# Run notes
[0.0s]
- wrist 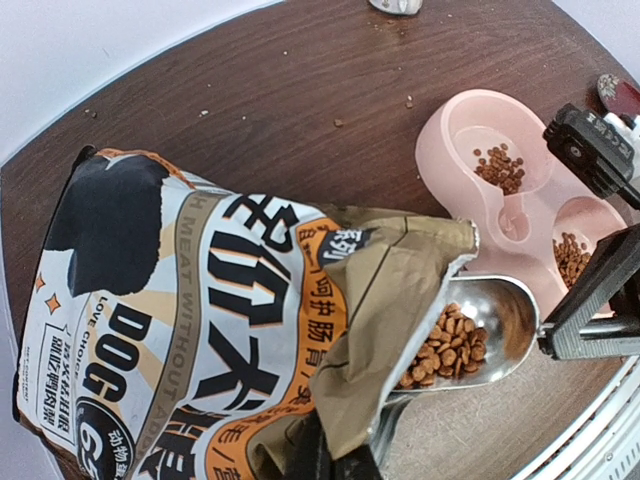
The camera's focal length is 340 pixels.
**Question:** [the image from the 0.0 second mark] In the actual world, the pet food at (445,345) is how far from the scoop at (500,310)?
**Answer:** 3.4 cm.

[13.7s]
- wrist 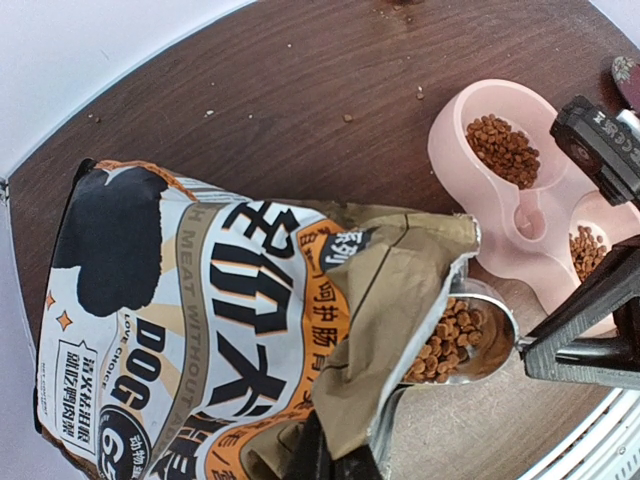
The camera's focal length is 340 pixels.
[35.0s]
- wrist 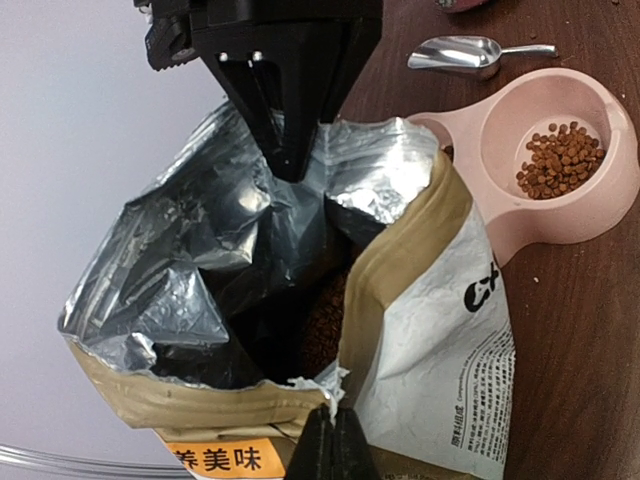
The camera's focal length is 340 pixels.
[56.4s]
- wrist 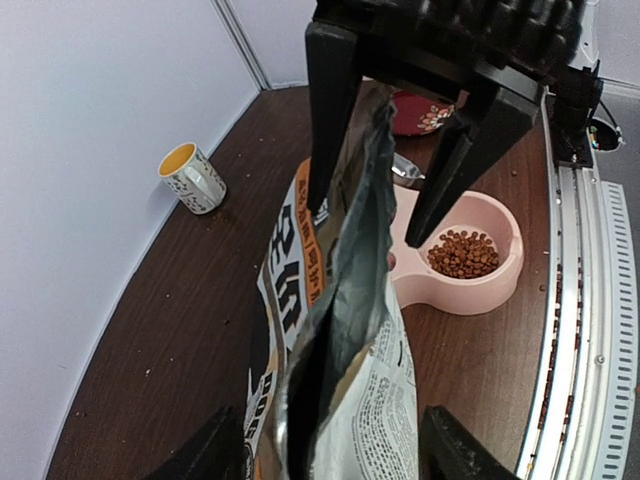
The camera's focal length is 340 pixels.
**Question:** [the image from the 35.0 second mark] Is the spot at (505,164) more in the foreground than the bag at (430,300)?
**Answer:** Nope.

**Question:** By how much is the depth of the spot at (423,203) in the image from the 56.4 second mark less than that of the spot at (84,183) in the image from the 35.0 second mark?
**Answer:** 37.0 cm.

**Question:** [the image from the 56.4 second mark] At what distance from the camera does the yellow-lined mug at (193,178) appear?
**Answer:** 53.9 cm.

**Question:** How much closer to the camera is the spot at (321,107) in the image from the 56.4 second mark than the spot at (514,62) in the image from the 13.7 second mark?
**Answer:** 24.3 cm.

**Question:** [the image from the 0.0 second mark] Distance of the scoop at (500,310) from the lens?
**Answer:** 15.4 cm.

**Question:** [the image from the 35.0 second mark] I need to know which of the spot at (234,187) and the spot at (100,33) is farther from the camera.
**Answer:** The spot at (100,33).

